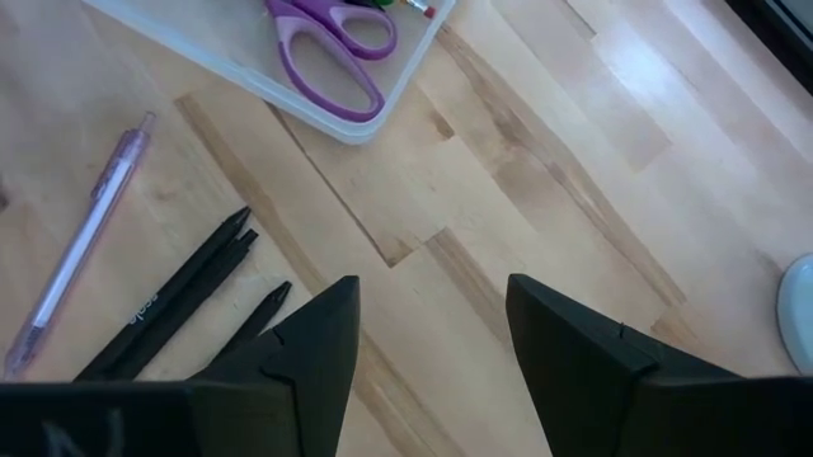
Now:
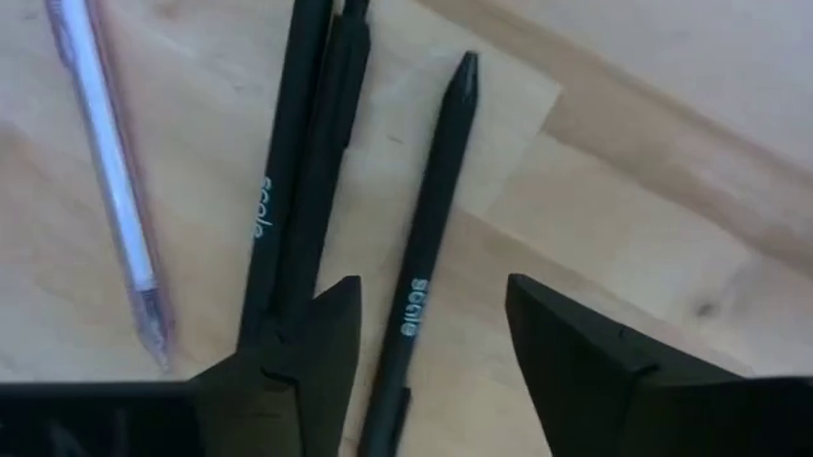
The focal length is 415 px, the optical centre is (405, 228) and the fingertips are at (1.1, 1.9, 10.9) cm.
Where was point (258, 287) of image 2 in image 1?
[108, 353]
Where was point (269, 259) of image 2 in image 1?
[126, 340]
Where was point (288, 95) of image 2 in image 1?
[194, 260]
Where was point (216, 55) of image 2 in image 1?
[170, 226]
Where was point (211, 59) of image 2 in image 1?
[167, 226]
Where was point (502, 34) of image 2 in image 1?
[307, 278]
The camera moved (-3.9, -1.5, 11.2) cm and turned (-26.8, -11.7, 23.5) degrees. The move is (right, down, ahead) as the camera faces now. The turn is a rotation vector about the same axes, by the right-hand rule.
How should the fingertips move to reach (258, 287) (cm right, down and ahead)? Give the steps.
Match in image 1: (108, 353)
Lens distortion: small
Without the rotation = (108, 353) rotated by (26.8, 11.7, -23.5) degrees = (260, 231)
Shift in y = 231 - 287 = -56 px
Pixels from centre = 231 - 228 = 3 px
Depth = (focal length · move down - pixels from centre · move ahead) / shift = (415 · (-1.5) - 3 · 11.2) / (-56) = (-622.5 - 33.6) / (-56) = -656.1 / (-56) = 11.7 cm
Right of the camera = (x - centre x) · depth / focal length = (258 - 405) · 11.7 / 415 = -4.1 cm
Down from the camera = (y - centre y) · depth / focal length = (287 - 228) · 11.7 / 415 = 1.7 cm
From the fingertips = (right, down, depth) - fingertips = (-4.1, 1.7, 11.7) - (1.1, 1.9, 10.9) = (-5.2, -0.2, 0.8) cm
Would closing now pinch that exact spot? no
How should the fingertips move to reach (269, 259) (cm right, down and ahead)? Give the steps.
Match in image 1: (126, 340)
Lens distortion: too large to triangulate
Estimated depth ≈ 11.9 cm
Right of the camera = (x - centre x) · depth / focal length = (269 - 405) · 11.9 / 415 = -3.9 cm
Down from the camera = (y - centre y) · depth / focal length = (259 - 228) · 11.9 / 415 = 0.9 cm
From the fingertips = (right, down, depth) - fingertips = (-3.9, 0.9, 11.9) - (1.1, 1.9, 10.9) = (-5.0, -1.0, 1.0) cm
Would closing now pinch that exact spot? maybe
